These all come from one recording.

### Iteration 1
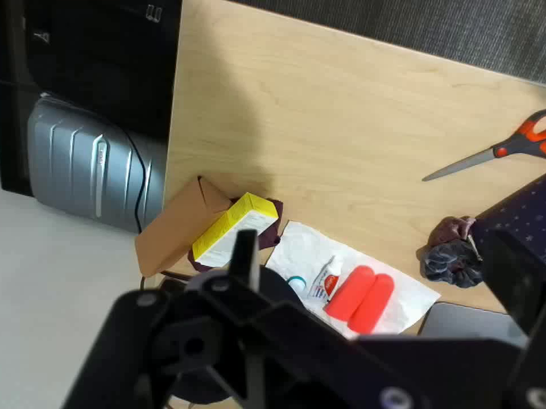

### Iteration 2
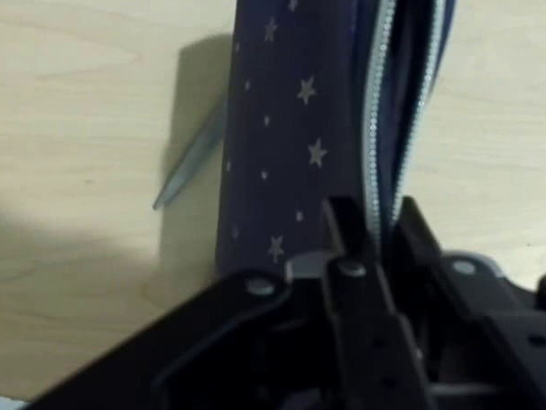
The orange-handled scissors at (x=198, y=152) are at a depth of 14.7 in.
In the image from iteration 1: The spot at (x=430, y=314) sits 26.8 in from the camera.
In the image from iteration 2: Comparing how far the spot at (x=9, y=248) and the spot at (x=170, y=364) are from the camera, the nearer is the spot at (x=170, y=364).
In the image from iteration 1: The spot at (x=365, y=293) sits 25.8 in from the camera.
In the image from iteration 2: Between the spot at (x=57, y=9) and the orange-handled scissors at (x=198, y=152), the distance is 4.2 in.
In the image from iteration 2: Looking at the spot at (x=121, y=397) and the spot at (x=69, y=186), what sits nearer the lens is the spot at (x=121, y=397).
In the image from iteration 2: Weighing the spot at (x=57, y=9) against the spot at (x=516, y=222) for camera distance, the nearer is the spot at (x=57, y=9).
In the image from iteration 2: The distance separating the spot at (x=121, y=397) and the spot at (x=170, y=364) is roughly 0.4 in.
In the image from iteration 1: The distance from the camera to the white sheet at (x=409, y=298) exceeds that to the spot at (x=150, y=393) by 22.7 in.
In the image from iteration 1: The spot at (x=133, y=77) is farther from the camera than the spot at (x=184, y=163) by 19.0 in.
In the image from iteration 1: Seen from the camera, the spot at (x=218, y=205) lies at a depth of 23.3 in.
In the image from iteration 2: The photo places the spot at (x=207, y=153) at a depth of 14.8 in.
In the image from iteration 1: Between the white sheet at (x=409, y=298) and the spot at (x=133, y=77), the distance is 33.9 in.
